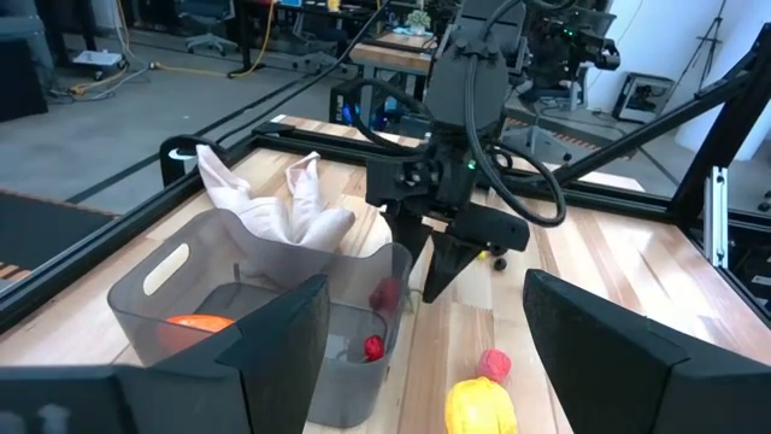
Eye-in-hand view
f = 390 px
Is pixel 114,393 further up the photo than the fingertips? No.
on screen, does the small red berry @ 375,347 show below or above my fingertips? The small red berry @ 375,347 appears below the fingertips in the image.
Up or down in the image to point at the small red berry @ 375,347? It's down.
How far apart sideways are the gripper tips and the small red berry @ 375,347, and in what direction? 2.3 cm to the left, approximately.
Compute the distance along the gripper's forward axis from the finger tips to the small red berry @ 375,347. Roughly 17.2 cm.
